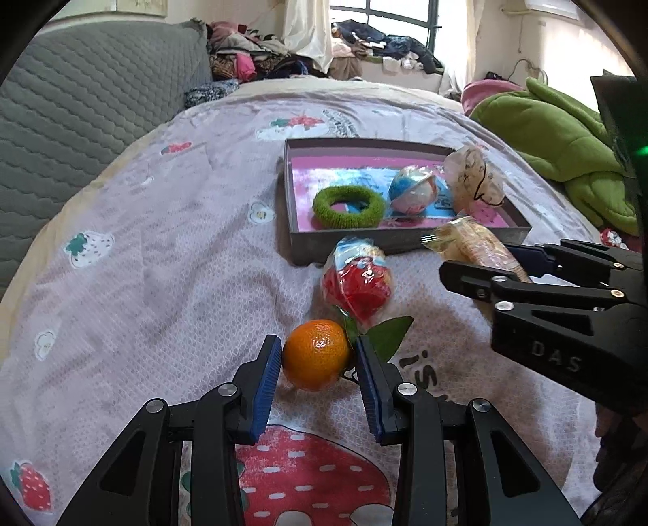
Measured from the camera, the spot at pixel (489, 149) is 47.6 cm away.
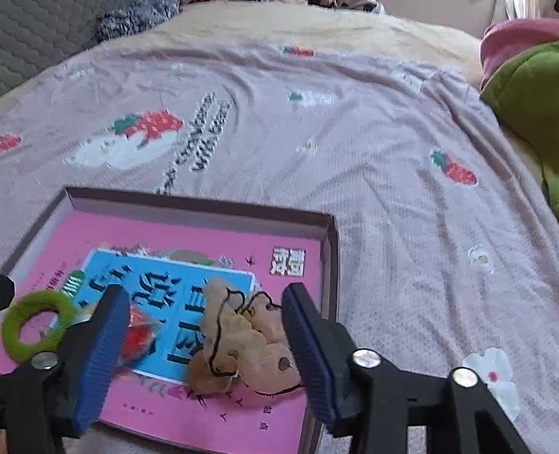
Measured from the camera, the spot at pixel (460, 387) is 7.5 cm away.
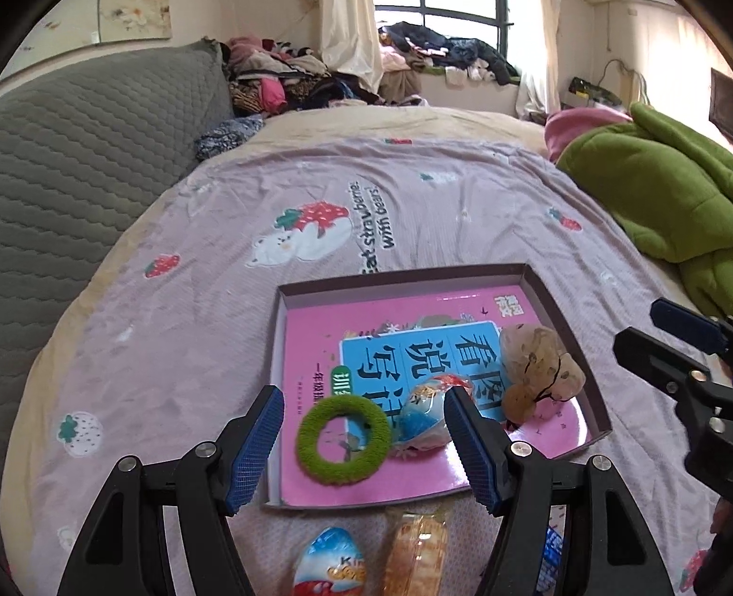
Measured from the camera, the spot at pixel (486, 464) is 6.9 cm away.
